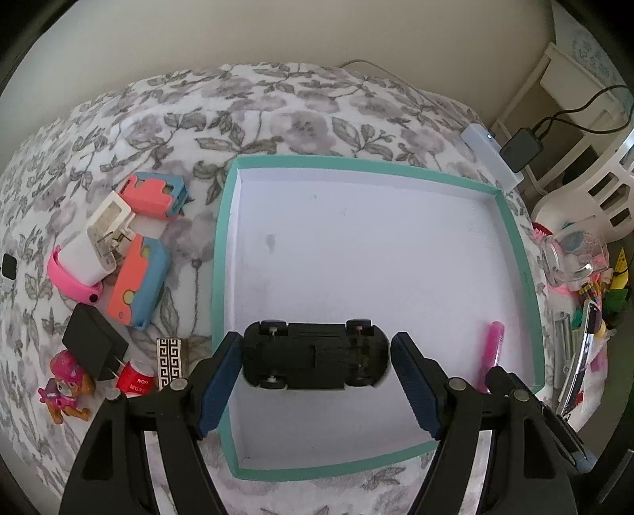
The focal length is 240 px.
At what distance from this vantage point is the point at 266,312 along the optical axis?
167 mm

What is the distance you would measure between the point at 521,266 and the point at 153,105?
52.1 centimetres

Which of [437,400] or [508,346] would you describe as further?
[508,346]

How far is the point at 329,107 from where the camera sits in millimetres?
254

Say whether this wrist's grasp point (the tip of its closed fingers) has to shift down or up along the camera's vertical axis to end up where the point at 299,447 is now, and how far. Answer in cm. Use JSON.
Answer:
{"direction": "down", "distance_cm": 8.8}

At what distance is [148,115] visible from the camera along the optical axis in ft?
0.73

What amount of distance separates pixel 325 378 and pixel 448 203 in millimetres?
221

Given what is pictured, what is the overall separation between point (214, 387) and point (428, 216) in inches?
8.76

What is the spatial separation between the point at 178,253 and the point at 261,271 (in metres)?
0.07

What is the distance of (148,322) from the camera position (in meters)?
0.15

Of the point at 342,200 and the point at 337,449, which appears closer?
the point at 337,449

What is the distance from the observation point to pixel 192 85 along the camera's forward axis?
0.829ft

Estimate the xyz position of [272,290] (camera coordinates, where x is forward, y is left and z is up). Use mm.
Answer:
(172, 31, -13)

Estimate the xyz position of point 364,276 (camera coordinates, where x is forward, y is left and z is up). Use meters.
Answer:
(0.185, -0.037, -0.003)

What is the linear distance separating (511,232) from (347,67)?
386 mm

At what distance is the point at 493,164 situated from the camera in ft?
0.85

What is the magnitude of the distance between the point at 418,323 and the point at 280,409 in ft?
0.40

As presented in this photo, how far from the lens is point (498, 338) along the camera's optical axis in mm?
173

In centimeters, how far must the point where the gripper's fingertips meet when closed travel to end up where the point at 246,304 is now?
6.2

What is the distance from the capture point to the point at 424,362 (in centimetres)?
8.5

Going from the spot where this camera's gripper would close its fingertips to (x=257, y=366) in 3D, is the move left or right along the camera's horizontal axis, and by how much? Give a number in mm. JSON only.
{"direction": "left", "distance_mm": 26}

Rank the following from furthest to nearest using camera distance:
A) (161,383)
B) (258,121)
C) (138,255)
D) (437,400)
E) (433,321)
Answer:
1. (258,121)
2. (433,321)
3. (138,255)
4. (161,383)
5. (437,400)

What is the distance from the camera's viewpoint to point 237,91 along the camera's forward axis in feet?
0.82

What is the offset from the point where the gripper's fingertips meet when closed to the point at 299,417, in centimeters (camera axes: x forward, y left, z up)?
(1.6, 1.1, -6.5)

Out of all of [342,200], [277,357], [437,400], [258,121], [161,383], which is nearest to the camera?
[437,400]

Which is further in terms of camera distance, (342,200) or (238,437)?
(342,200)

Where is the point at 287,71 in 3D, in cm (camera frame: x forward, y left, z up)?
(28.2, 4.4, 31.3)
